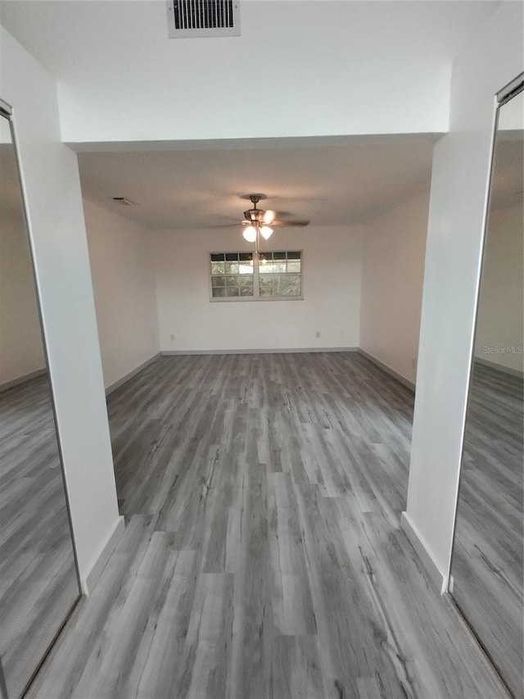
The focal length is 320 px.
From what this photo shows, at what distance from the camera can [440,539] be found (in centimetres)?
147

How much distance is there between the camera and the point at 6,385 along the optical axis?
52.1 inches

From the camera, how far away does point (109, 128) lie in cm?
135

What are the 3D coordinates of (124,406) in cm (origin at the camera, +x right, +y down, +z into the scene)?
(-162, 68, 384)

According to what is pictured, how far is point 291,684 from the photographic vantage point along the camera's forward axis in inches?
44.8

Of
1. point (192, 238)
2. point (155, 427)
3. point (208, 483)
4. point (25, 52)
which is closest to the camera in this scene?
point (25, 52)

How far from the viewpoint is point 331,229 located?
242 inches

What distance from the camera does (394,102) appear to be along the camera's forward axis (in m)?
1.32

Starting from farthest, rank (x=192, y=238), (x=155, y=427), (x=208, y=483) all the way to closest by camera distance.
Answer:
(x=192, y=238) → (x=155, y=427) → (x=208, y=483)

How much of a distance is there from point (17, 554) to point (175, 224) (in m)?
5.08

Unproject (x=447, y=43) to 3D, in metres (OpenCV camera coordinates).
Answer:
(0.71, -1.17, 1.24)

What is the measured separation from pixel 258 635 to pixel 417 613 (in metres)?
0.68

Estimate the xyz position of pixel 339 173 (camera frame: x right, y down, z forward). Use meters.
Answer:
(0.72, -1.63, 3.00)

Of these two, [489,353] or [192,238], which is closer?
[489,353]

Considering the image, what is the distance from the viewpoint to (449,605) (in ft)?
4.58

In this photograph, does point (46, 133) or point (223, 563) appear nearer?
point (46, 133)

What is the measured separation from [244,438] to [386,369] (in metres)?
2.98

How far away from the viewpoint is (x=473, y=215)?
3.95 ft

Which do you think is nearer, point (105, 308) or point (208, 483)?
point (208, 483)

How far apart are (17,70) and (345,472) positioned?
2702 millimetres

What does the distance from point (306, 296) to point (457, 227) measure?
5.12 metres

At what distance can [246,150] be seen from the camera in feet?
7.75

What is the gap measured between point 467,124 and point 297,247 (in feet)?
16.8
